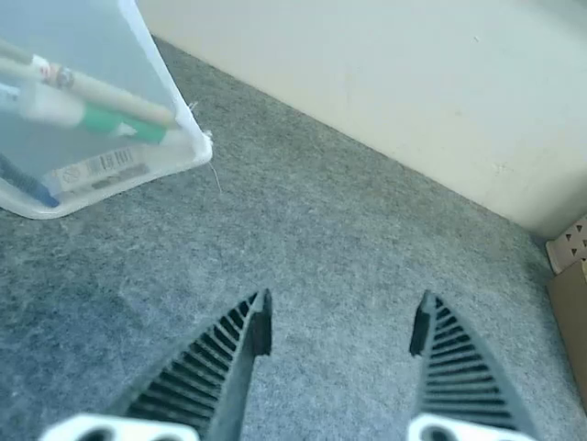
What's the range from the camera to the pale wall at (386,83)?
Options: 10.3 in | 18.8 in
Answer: 18.8 in
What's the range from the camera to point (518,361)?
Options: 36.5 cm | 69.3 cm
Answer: 36.5 cm
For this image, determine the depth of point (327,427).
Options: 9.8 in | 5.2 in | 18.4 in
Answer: 9.8 in
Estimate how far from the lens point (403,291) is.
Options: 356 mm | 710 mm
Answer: 356 mm
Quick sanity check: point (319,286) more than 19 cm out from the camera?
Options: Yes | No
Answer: Yes
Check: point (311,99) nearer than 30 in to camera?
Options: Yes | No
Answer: Yes
